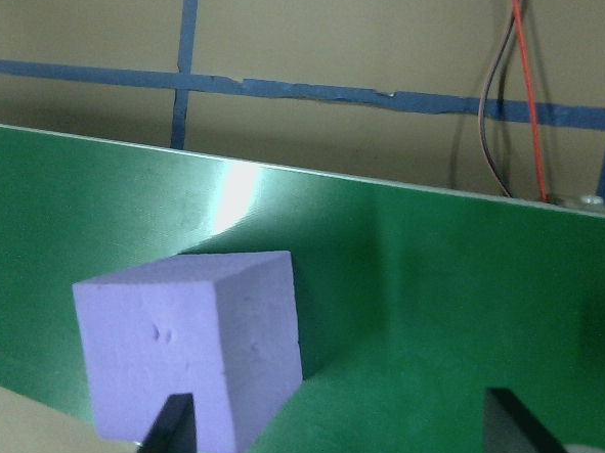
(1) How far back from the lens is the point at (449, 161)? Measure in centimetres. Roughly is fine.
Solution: 24 centimetres
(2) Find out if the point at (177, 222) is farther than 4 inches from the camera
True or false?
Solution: true
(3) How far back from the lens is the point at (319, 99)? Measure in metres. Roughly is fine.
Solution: 0.26 metres
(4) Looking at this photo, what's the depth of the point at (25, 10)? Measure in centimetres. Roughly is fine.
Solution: 33 centimetres
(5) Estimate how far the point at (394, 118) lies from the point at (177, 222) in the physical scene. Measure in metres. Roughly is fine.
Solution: 0.12 metres
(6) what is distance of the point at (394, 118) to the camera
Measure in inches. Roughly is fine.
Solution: 10 inches
